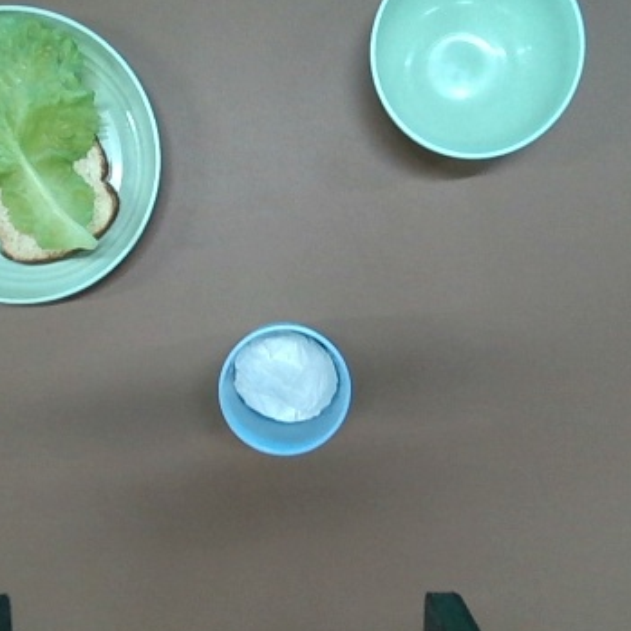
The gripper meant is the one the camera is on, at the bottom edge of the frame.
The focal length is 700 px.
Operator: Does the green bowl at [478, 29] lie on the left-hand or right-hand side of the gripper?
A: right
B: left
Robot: A
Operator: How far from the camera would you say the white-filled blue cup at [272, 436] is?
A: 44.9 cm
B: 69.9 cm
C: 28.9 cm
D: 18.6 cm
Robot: A
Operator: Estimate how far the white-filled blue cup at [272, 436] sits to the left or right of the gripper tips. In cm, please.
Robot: Right by 1.5 cm.
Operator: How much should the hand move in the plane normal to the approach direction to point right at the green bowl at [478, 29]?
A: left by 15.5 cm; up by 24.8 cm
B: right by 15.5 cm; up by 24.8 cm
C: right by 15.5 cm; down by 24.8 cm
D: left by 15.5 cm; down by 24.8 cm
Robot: B
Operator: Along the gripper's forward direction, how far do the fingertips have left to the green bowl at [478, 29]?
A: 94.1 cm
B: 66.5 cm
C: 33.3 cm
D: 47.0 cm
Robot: C
